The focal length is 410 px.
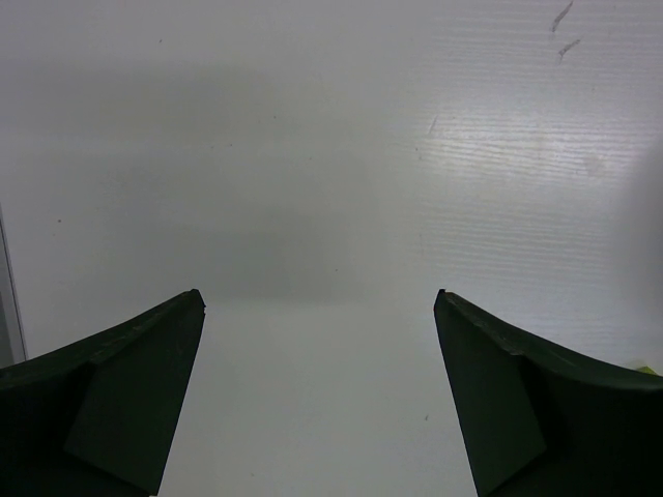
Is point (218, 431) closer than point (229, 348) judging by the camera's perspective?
No

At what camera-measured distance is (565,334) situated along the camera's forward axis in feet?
0.92

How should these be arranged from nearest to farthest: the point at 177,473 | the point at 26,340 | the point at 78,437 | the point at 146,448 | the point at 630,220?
the point at 78,437 → the point at 146,448 → the point at 630,220 → the point at 26,340 → the point at 177,473

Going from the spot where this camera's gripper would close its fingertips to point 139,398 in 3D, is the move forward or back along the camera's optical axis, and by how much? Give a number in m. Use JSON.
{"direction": "back", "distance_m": 0.048}

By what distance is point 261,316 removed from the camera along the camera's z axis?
287 mm

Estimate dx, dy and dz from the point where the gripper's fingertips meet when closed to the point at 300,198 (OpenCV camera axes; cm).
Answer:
(-1.6, -5.1, 11.4)

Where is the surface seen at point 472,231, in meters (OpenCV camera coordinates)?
(0.089, -0.011, 0.263)

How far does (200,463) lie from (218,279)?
16.1cm

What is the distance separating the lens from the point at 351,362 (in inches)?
11.54

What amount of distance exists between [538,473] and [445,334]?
0.203 feet

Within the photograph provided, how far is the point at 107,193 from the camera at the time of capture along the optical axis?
0.880ft

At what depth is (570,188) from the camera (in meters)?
0.25

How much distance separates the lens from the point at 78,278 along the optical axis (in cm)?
28.6

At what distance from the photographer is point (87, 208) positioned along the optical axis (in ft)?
0.89

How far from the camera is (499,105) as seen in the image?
9.51 inches

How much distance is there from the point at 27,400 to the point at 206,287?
0.725 ft

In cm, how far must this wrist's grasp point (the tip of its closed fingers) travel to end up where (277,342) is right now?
15.5

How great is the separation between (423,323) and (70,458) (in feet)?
0.77

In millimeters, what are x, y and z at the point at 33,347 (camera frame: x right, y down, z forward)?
(-228, 74, 304)

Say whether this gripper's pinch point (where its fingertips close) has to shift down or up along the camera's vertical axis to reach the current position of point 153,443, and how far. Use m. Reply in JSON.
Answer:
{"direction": "down", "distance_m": 0.034}

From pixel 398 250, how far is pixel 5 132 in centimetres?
26.6

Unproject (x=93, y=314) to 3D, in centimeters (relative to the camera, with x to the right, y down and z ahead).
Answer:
(-17.6, 4.8, 29.3)

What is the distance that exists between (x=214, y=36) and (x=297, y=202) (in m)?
0.11

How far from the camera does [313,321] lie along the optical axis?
28.6 centimetres

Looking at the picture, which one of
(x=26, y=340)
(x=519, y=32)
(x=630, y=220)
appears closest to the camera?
(x=519, y=32)

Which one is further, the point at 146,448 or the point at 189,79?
the point at 189,79

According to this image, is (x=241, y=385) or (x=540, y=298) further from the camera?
(x=241, y=385)
